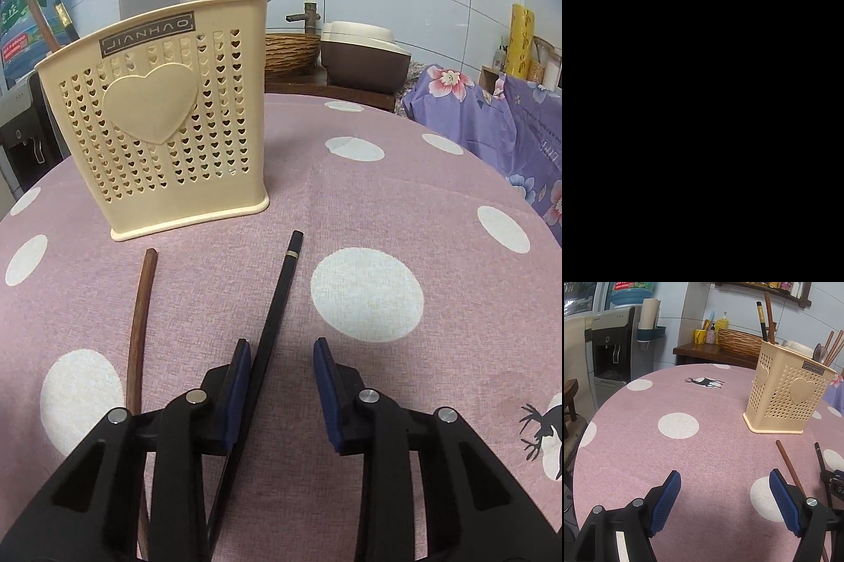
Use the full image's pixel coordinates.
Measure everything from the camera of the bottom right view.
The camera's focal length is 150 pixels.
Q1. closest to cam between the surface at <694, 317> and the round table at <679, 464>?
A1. The round table at <679, 464> is closest.

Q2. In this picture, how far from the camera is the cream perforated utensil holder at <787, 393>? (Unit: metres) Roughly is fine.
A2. The cream perforated utensil holder at <787, 393> sits about 0.22 m away.

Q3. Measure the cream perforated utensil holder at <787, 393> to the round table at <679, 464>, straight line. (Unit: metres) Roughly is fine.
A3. Straight line: 0.20 m.

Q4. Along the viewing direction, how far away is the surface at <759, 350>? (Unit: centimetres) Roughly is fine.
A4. 74 cm.

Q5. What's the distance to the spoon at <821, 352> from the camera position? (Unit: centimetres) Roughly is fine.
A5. The depth is 22 cm.

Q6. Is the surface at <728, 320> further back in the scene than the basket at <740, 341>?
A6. Yes

